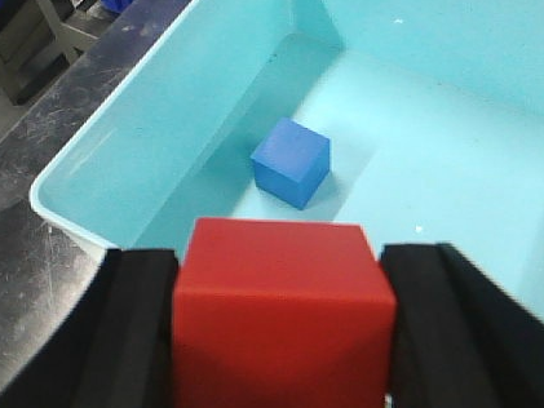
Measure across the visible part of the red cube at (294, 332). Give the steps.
Physical size ≈ 3.3 cm
Edges: (172, 332), (392, 332)
Size in the image = 392 - 172 = 220 px
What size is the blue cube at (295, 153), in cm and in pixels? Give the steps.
Physical size ≈ 4.6 cm
Edges: (273, 194), (309, 129)
Size in the image = √((309 - 273)² + (194 - 129)²) = 74 px
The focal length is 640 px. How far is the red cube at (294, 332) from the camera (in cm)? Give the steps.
Depth = focal length × physical size / size in the image = 640 × 3.3 / 220 = 9.6 cm
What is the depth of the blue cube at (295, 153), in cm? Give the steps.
Depth = focal length × physical size / size in the image = 640 × 4.6 / 74 = 39.8 cm
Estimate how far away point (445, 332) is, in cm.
8.8
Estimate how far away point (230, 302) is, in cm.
9.4
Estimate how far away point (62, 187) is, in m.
0.307
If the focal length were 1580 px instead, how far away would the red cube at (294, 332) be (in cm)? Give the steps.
Depth = focal length × physical size / size in the image = 1580 × 3.3 / 220 = 23.7 cm
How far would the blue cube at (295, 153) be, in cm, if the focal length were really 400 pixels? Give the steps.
Depth = focal length × physical size / size in the image = 400 × 4.6 / 74 = 24.9 cm
